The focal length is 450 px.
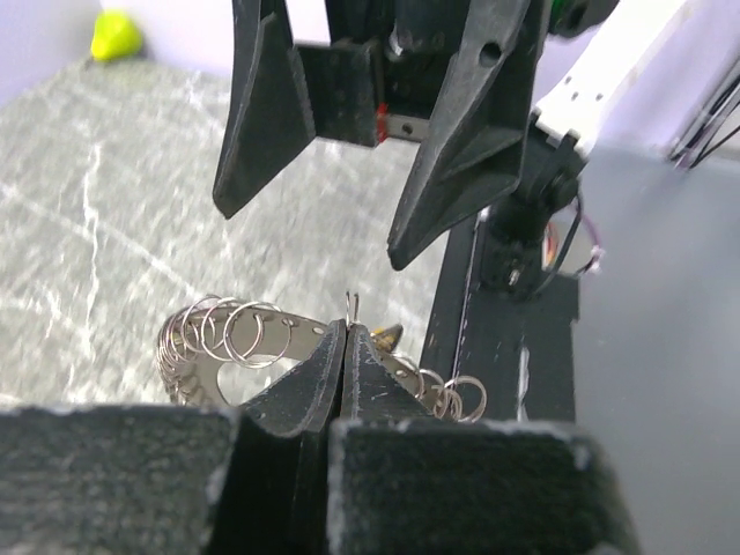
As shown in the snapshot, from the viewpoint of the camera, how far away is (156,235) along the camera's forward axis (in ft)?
1.754

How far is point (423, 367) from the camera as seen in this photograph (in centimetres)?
44.8

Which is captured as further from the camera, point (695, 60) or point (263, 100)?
point (695, 60)

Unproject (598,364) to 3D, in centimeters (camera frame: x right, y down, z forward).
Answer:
(23.4, 8.6, 45.7)

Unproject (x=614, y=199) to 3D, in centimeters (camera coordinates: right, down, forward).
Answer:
(34.5, -11.4, 63.0)

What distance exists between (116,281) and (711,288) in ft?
2.248

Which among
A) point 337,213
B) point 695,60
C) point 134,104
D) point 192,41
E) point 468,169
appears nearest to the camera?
point 468,169

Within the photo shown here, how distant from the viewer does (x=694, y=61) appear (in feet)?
2.063

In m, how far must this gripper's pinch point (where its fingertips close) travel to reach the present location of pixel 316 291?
0.352

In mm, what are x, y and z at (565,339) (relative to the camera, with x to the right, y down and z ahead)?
(207, 62, 473)

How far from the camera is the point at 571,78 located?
436 mm

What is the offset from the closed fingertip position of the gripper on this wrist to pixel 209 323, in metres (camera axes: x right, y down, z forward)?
(-0.051, -0.002, 0.012)

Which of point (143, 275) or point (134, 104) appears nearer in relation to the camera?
point (143, 275)

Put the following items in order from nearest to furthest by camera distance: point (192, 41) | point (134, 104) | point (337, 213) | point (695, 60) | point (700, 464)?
point (700, 464) → point (337, 213) → point (695, 60) → point (134, 104) → point (192, 41)

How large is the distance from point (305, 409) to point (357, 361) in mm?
29

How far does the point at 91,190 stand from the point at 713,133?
0.875 meters

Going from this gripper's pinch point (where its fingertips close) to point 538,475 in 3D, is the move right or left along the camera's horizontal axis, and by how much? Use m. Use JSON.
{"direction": "right", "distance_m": 0.018}

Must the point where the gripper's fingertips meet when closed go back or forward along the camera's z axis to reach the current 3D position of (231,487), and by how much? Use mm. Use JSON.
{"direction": "back", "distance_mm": 113}

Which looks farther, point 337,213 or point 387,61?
point 337,213

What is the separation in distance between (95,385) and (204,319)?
32.5 cm

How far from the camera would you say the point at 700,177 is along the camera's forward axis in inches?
26.74

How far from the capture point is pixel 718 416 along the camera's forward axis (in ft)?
1.409

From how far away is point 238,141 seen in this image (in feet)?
0.650

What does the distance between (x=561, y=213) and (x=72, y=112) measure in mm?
734

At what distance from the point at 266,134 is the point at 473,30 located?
0.342ft

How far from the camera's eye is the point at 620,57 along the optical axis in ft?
1.352

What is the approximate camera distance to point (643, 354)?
46.9 cm
